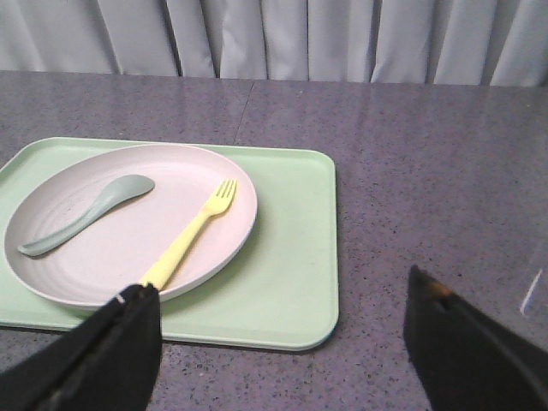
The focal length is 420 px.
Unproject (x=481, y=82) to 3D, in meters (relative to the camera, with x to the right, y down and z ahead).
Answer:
(0.341, -0.183, 0.689)

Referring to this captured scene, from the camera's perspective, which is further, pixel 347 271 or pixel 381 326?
pixel 347 271

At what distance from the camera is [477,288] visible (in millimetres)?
359

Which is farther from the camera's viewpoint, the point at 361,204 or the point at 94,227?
the point at 361,204

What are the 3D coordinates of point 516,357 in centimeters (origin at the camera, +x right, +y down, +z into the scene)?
(4.2, 2.8, 7.3)

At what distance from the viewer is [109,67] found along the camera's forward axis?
0.74 meters

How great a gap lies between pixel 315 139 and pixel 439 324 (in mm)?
473

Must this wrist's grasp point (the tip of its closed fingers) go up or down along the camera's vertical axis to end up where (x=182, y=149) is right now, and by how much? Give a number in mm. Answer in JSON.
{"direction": "up", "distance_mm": 85}

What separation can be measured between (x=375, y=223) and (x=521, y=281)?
0.13m

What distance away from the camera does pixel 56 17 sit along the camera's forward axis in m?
0.69

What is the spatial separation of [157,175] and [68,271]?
14.4 centimetres

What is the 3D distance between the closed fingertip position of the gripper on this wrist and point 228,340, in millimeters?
213

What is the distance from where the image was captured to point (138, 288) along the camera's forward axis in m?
0.11

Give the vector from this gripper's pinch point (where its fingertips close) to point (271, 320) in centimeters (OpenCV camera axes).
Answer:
(-0.3, 6.6, 21.5)

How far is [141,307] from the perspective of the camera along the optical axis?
0.335 feet

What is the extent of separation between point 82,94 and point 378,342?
58.5 cm

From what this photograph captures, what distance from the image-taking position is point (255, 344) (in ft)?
1.02

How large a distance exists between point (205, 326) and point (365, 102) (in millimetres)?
444

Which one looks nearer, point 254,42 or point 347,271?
point 347,271

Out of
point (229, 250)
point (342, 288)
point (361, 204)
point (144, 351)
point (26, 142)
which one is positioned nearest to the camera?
point (144, 351)

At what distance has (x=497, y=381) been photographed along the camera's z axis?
0.07m

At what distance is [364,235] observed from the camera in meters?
0.41

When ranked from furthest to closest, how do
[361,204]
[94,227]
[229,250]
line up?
[361,204]
[94,227]
[229,250]

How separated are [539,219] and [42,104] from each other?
67.1 cm

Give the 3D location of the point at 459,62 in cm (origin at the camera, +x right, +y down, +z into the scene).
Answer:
(29.6, -20.9, 67.0)

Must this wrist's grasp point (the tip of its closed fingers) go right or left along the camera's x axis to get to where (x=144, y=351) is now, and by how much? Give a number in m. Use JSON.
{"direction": "left", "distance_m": 0.034}

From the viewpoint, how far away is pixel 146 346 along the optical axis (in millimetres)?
106
